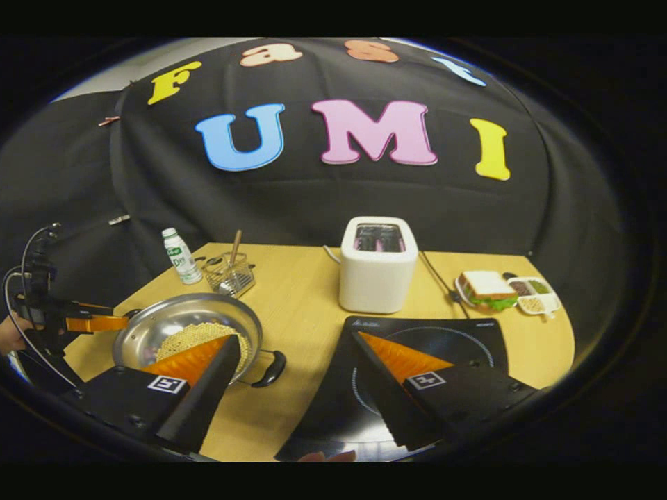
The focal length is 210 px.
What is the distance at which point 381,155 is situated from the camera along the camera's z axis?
603 millimetres

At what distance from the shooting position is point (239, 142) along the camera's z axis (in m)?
0.62

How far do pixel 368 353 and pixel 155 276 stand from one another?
113.3 cm

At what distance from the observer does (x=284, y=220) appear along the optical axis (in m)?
0.78

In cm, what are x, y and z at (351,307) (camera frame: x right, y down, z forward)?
(3.6, 12.2, 38.2)

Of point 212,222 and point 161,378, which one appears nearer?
point 161,378

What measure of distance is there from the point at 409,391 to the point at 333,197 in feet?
2.29

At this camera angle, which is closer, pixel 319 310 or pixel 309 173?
pixel 319 310

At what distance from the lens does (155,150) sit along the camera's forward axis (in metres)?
0.49

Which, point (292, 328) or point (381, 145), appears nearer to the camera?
point (292, 328)

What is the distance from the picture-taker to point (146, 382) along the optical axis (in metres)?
0.04

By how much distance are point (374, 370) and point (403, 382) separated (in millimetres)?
26

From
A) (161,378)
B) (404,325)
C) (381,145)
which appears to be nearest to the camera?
(161,378)

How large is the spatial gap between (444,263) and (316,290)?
371 mm

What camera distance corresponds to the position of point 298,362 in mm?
287

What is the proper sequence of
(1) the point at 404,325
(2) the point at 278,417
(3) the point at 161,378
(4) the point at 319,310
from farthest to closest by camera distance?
(4) the point at 319,310 > (1) the point at 404,325 > (2) the point at 278,417 > (3) the point at 161,378

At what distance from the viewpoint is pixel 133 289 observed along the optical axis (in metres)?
0.71

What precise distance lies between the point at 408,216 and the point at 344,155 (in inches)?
12.34

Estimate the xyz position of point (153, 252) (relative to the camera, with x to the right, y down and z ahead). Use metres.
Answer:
(-0.841, -0.009, 0.718)

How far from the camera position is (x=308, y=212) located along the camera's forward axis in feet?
2.46

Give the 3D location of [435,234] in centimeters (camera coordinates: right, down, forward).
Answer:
(38.6, -7.3, 70.9)

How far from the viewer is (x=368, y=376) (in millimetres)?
105

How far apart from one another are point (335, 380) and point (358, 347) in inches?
5.56
